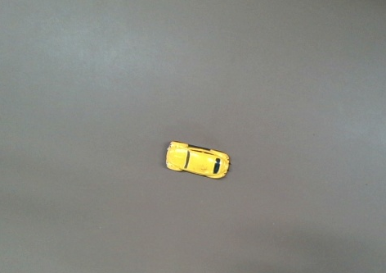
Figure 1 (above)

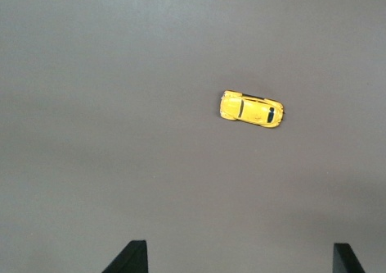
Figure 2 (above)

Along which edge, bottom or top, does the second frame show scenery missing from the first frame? bottom
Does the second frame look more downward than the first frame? yes
